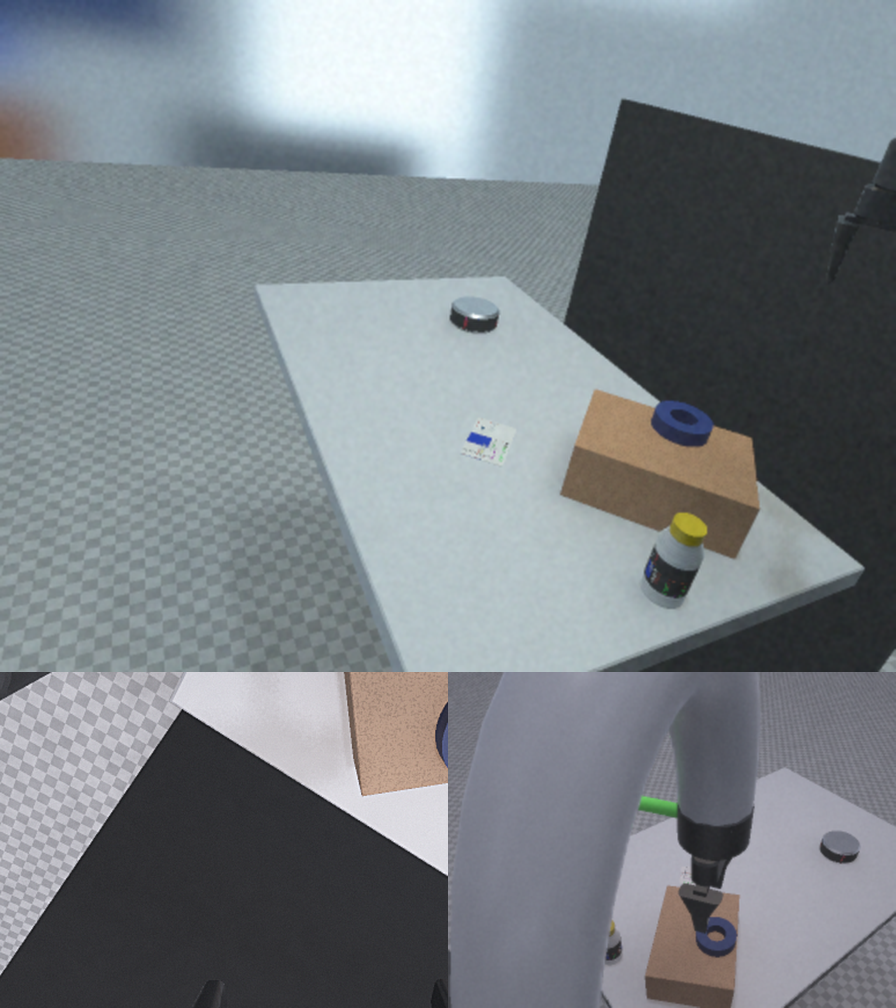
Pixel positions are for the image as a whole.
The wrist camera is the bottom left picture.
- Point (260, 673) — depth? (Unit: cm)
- 37.2 centimeters
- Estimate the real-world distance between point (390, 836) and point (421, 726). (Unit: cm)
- 14.7 centimeters
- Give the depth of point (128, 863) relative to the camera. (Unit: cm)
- 53.3 centimeters
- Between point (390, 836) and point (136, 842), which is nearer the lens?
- point (390, 836)
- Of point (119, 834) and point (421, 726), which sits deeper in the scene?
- point (119, 834)
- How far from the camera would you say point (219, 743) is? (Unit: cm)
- 90.4 centimeters
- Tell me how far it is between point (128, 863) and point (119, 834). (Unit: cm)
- 4.6 centimeters
